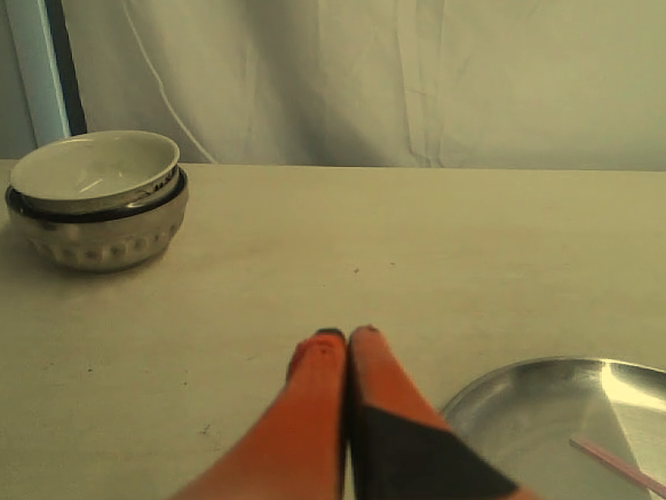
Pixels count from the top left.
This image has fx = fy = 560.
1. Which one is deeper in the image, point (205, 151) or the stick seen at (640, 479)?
Point (205, 151)
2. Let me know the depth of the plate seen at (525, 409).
360 mm
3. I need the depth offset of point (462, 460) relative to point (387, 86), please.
-629 mm
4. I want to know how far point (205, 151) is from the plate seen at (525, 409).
535 mm
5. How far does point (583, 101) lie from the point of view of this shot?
716 mm
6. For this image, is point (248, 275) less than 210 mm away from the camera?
Nope
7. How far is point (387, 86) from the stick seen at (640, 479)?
514 mm
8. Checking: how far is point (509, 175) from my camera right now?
685 mm
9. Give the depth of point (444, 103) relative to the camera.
715 mm
